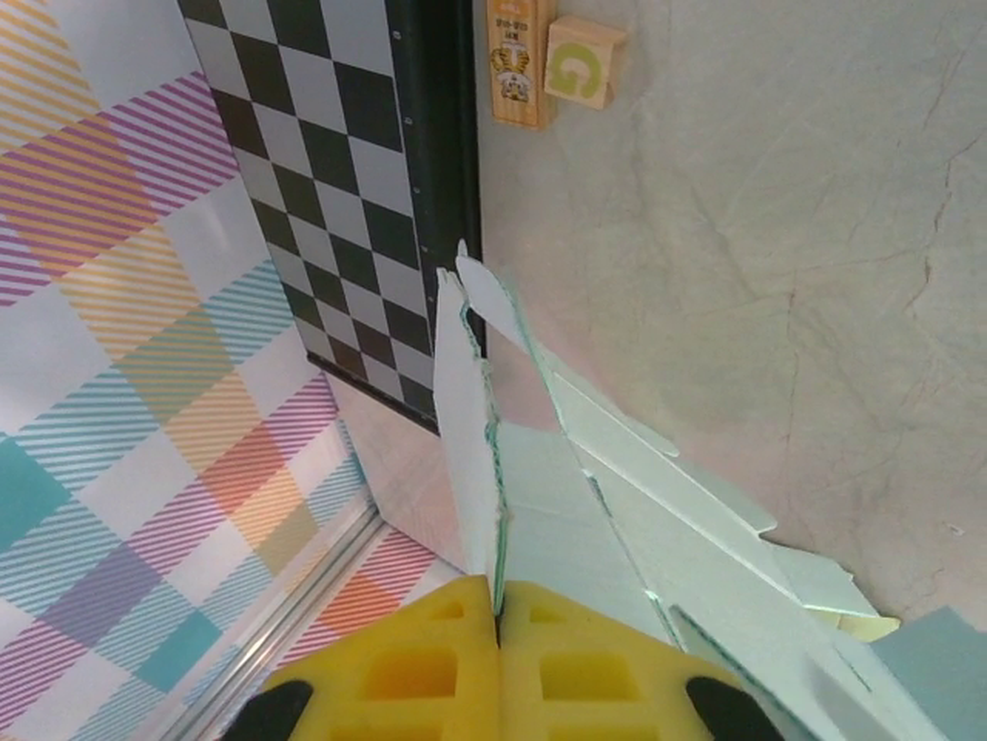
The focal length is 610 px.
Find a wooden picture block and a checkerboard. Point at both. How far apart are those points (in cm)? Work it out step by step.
Wooden picture block: at (583, 68), depth ≈ 25.7 cm
Checkerboard: at (324, 107), depth ≈ 32.9 cm
Difference in the image plane ≈ 13.1 cm
Depth difference = 32.9 - 25.7 = 7.2 cm
Straight-line distance = sqrt(difference in the image plane^2 + depth difference^2) = sqrt(13.1^2 + 7.2^2) = 14.9 cm
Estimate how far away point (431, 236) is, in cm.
34.7
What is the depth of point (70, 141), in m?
0.397
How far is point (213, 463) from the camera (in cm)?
63.5
